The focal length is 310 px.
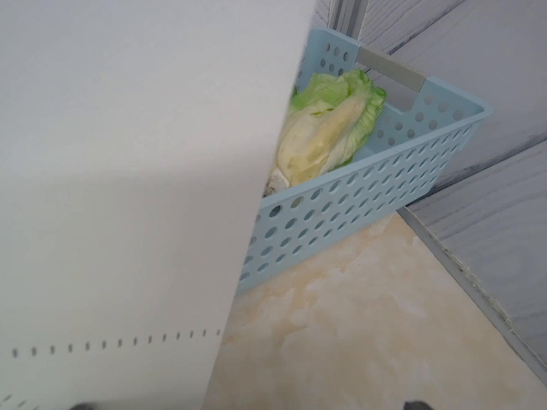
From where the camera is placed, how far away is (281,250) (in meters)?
0.20

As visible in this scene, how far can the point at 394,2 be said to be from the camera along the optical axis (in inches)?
14.18

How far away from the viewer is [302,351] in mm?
186

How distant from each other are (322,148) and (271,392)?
5.91 inches

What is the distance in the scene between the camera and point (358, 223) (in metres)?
0.26

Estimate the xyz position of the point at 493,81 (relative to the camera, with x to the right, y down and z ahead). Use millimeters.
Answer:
(179, -94, 288)

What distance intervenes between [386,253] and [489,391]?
0.10 meters

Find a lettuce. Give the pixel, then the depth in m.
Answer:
[326,129], 0.230 m

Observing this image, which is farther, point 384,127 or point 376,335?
point 384,127

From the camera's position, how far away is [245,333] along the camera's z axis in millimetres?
188

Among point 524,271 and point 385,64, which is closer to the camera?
point 524,271

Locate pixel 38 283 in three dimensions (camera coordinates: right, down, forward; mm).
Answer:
(-49, 15, 59)

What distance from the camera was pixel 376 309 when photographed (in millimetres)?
218

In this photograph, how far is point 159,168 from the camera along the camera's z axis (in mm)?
58

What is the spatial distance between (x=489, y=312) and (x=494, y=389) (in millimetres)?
56

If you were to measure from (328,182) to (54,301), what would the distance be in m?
0.14

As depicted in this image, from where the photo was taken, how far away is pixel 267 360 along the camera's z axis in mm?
178

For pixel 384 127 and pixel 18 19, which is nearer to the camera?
pixel 18 19
